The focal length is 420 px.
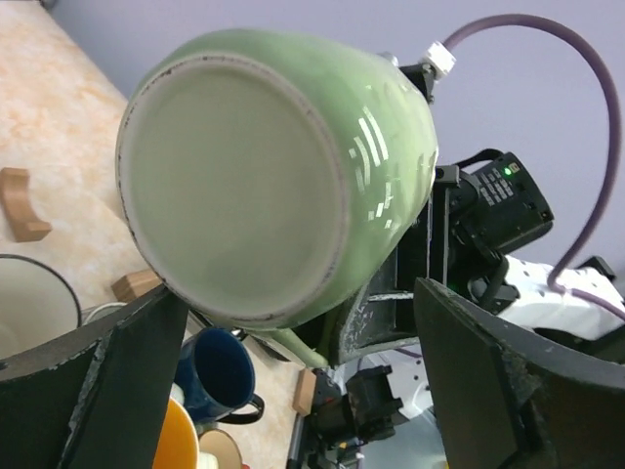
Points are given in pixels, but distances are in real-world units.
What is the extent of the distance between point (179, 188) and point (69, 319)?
10.53 inches

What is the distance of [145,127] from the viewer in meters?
0.106

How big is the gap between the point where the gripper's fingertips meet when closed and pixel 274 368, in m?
0.529

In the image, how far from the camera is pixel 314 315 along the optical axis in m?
0.112

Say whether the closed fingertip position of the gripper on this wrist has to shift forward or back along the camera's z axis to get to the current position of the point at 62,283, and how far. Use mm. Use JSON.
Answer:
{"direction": "forward", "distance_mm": 172}

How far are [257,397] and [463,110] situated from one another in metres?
0.541

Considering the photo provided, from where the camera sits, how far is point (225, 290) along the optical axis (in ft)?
0.369

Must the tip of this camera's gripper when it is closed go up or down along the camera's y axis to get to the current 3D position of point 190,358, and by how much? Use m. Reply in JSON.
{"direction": "down", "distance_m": 0.100}

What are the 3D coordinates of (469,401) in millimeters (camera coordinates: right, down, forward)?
(38, 40, 102)

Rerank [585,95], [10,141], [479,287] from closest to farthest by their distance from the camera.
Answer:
[479,287], [10,141], [585,95]

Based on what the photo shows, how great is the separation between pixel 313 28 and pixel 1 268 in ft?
1.837

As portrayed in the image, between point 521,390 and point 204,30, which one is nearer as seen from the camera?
point 521,390

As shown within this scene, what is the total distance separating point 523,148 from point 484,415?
71.2cm

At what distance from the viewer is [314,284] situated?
0.339 feet

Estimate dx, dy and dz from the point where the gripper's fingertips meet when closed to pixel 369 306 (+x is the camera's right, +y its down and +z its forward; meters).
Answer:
(0.030, 0.013, 0.040)

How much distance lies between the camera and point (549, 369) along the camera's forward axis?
73 millimetres

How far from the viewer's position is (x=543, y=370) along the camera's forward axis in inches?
2.87

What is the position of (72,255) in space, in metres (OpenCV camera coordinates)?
(-0.267, 0.023, 0.459)

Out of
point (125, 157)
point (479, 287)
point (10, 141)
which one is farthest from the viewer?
point (10, 141)

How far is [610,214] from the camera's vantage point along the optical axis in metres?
0.739

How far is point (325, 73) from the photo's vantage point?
9.8cm

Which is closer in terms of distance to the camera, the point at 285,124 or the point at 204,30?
the point at 285,124

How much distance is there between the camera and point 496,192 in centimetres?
28.5

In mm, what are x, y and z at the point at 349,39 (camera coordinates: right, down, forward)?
(58, -310, 672)

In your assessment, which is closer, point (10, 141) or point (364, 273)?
point (364, 273)

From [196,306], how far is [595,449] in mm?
93

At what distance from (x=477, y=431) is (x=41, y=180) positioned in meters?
0.528
